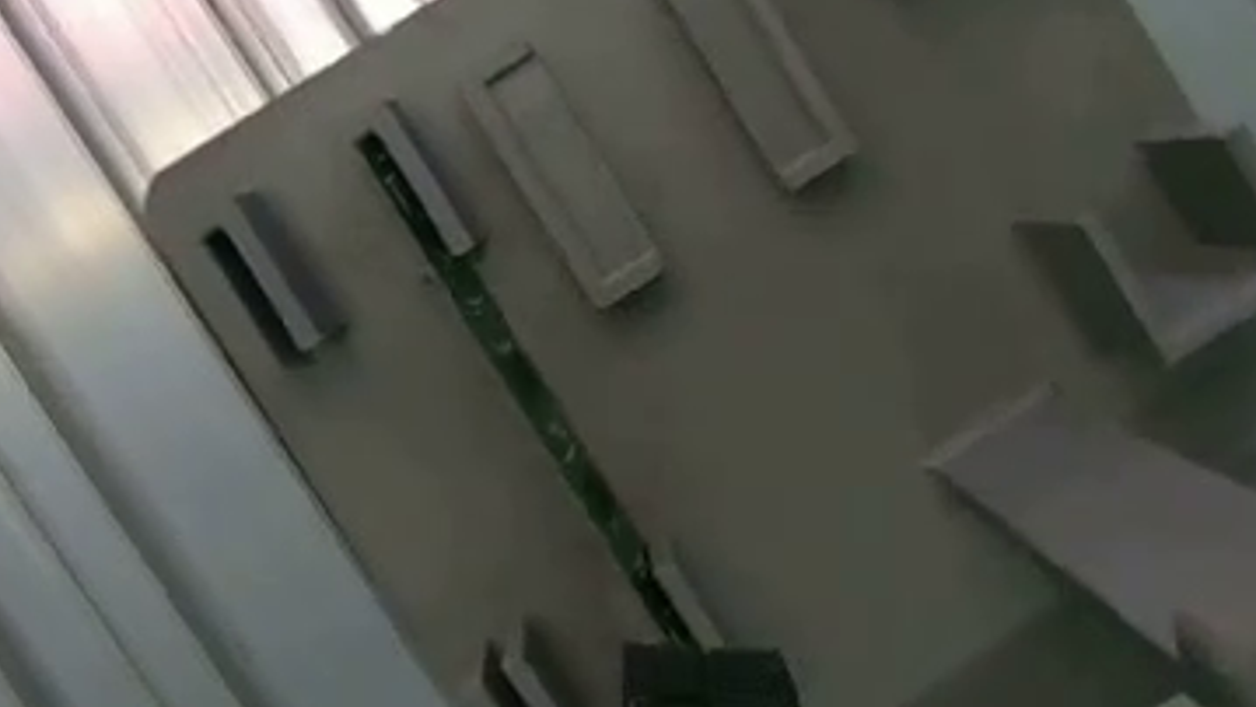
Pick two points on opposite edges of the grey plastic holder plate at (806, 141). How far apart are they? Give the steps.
True span ≈ 20.4 cm
Edges: (392, 600), (1188, 111)
Apparent span = √((1188 − 392)² + (600 − 111)²) = 934 px
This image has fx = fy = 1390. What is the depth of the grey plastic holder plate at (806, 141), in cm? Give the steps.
Depth = focal length × true span ÷ apparent span = 1390 × 20.4 ÷ 934 = 30.4 cm
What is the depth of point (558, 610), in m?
0.30
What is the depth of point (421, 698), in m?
0.31
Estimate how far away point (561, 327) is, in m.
0.30
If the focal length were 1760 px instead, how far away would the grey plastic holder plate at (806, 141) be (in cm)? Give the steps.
Depth = focal length × true span ÷ apparent span = 1760 × 20.4 ÷ 934 = 38.4 cm
